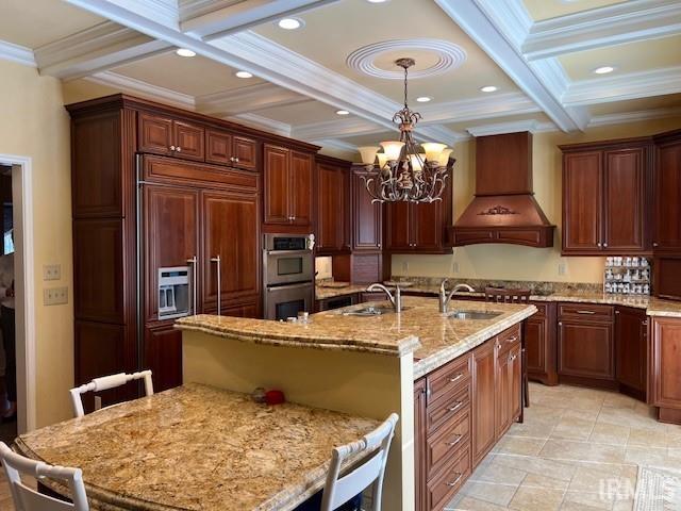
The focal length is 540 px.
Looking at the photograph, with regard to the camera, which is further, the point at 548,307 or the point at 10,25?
the point at 548,307

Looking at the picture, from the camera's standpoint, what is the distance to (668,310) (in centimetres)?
437

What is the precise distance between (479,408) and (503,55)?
2.21m

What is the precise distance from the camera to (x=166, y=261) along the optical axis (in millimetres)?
3863

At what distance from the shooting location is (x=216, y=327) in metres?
2.41

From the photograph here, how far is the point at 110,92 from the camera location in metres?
4.25

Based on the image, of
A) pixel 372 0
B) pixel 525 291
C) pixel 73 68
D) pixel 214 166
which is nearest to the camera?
pixel 372 0

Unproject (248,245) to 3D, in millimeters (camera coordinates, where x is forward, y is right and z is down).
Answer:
(4625, -794, -87)

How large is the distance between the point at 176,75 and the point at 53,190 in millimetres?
1266

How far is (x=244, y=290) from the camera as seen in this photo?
181 inches

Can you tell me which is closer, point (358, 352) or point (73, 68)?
point (358, 352)

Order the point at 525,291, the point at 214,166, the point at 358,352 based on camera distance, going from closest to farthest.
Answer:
1. the point at 358,352
2. the point at 214,166
3. the point at 525,291

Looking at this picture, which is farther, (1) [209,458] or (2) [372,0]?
(2) [372,0]

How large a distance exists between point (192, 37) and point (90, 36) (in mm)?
769

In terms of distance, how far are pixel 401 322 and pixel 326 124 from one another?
3078 millimetres

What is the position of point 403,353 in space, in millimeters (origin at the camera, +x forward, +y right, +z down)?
(1987, 235, 365)

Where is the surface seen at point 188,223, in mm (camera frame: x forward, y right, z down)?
(4031, -1139, -244)

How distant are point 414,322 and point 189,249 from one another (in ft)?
5.81

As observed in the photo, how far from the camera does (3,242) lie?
586cm

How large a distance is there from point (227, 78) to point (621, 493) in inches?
156

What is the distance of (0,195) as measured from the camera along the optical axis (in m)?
5.80

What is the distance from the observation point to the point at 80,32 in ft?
11.0

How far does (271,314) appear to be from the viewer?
16.0 ft
